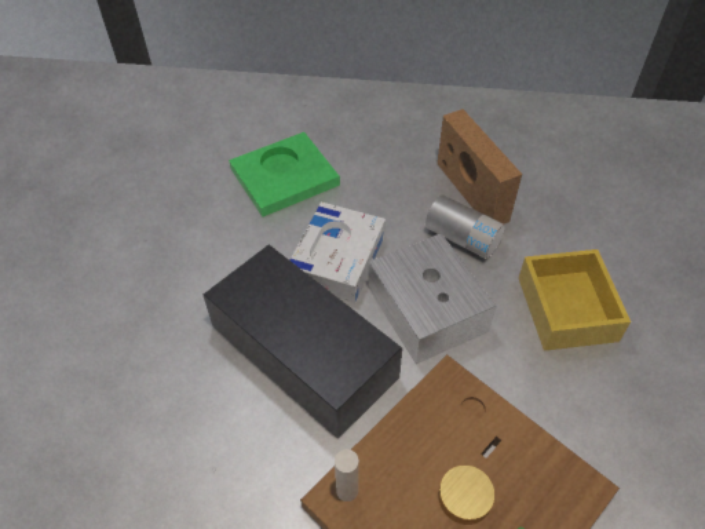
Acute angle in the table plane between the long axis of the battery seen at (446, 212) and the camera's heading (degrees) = 54 deg
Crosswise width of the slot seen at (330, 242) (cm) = 2.7 centimeters
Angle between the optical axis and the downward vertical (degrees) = 38 deg
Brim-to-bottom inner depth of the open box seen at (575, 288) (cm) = 2.5 centimeters
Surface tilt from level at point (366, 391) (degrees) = 89 deg
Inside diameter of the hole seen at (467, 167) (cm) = 3.0 centimeters
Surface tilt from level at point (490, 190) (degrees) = 89 deg
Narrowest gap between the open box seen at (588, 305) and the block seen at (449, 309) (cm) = 3.8 centimeters
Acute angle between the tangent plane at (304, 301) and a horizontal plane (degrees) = 0 deg
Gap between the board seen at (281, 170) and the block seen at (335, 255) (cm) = 2.9 centimeters
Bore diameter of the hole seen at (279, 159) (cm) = 3.6 centimeters
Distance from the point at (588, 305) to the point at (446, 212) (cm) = 13.9 centimeters
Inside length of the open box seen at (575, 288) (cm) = 6.4 centimeters
